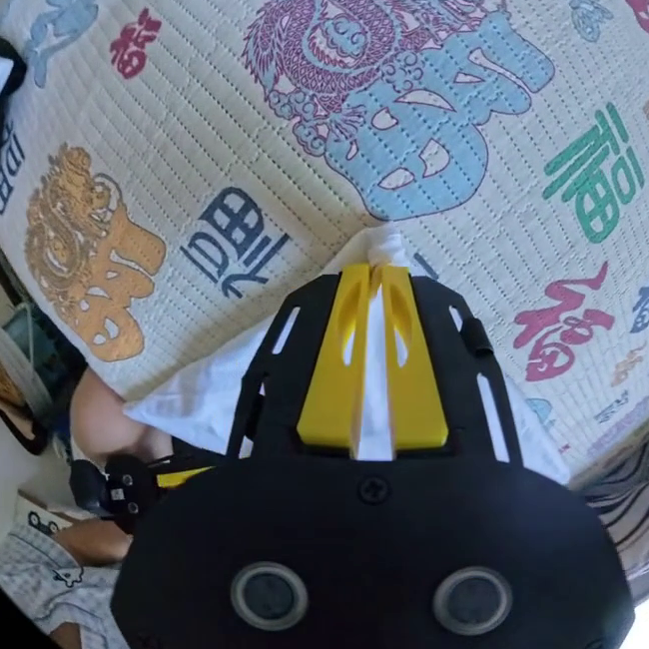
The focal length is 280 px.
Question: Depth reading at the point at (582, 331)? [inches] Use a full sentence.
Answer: The camera's distance to the point at (582, 331) comes out to 6.3 in.

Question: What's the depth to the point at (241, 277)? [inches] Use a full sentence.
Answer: Relative to the camera, the point at (241, 277) sits at a depth of 6.3 in.

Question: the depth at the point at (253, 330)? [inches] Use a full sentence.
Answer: From the lens, the point at (253, 330) is about 6.9 in away.

